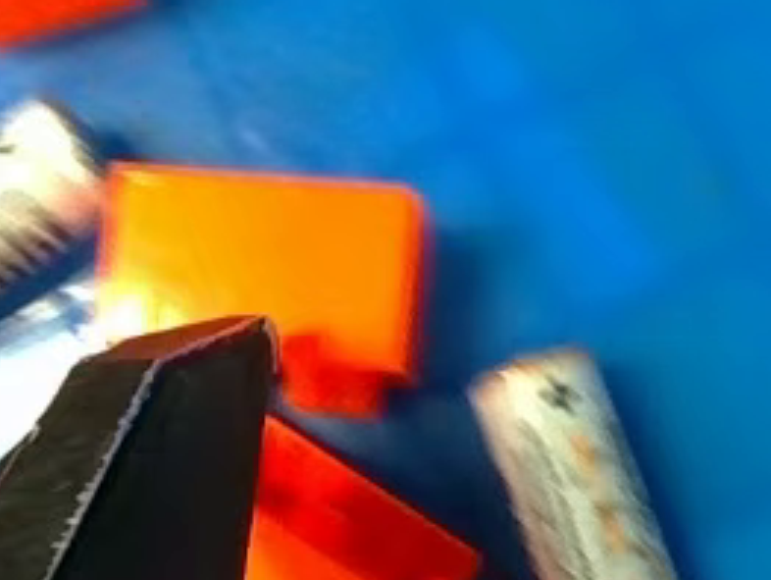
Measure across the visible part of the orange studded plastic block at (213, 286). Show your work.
Physical size ≈ 3.3 cm
Edges: (101, 278), (418, 303)
Size in the image = √((418 − 101)² + (303 − 278)²) = 318 px
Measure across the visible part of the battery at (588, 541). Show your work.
Physical size ≈ 1.4 cm
Edges: (533, 563), (652, 518)
Size in the image = √((652 − 533)² + (563 − 518)²) = 127 px
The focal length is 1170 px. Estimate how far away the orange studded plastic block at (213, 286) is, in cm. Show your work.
Depth = focal length × physical size / size in the image = 1170 × 3.3 / 318 = 12.1 cm
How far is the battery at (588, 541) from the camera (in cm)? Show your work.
Depth = focal length × physical size / size in the image = 1170 × 1.4 / 127 = 12.9 cm
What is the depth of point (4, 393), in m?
0.131
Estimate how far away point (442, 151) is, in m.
0.140
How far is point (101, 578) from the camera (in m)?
0.066
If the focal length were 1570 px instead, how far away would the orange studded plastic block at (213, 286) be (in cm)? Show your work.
Depth = focal length × physical size / size in the image = 1570 × 3.3 / 318 = 16.3 cm
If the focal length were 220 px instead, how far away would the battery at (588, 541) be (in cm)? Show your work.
Depth = focal length × physical size / size in the image = 220 × 1.4 / 127 = 2.4 cm
